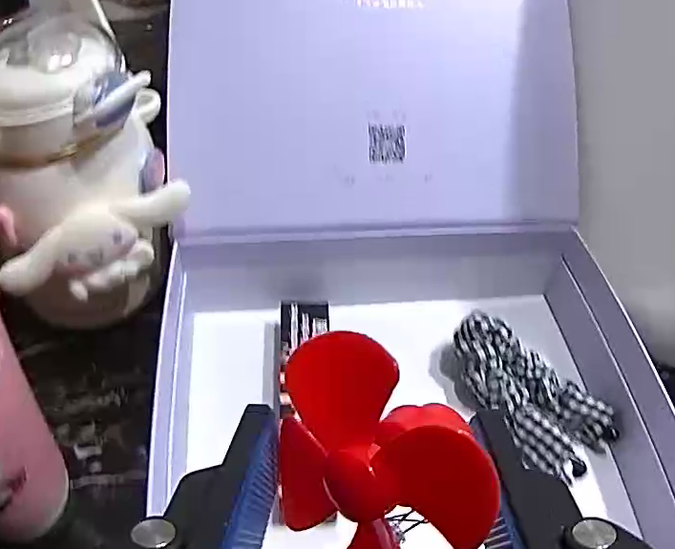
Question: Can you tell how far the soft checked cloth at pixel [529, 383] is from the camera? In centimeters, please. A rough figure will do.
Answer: 28 cm

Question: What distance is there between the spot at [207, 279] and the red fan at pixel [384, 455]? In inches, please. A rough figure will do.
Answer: 9 in

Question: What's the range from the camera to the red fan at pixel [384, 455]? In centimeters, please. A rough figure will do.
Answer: 10 cm

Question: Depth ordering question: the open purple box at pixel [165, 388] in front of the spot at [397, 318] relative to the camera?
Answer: yes

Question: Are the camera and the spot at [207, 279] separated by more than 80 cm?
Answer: no

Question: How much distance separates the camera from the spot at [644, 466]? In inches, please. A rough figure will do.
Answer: 10 in

